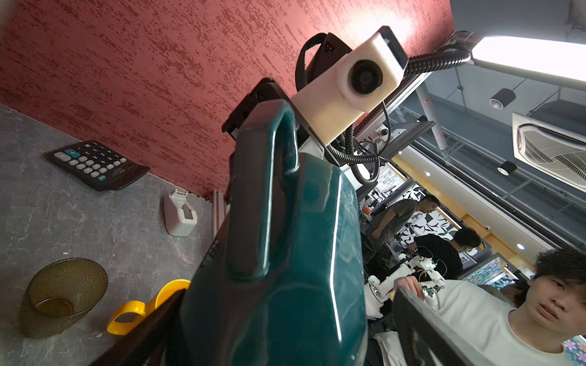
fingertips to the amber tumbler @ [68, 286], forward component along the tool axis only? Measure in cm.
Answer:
~14.0 cm
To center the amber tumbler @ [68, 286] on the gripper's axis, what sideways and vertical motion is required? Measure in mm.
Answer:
324 mm left; 174 mm down
